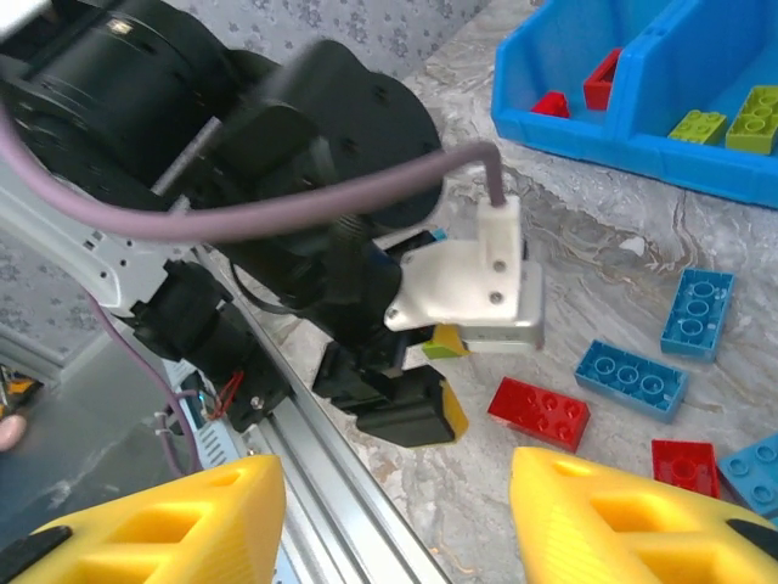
**Question:** If you cut the photo in half but wanted to keep the long green lego at pixel (751, 133), which half would you keep, left or right?
**Answer:** Right

**Question:** From the viewpoint of someone standing in front of the camera but facing toward the lens, on which side, right or left, does the red lego at pixel (554, 419) sit relative to the long green lego at pixel (751, 133)?
**Answer:** Right

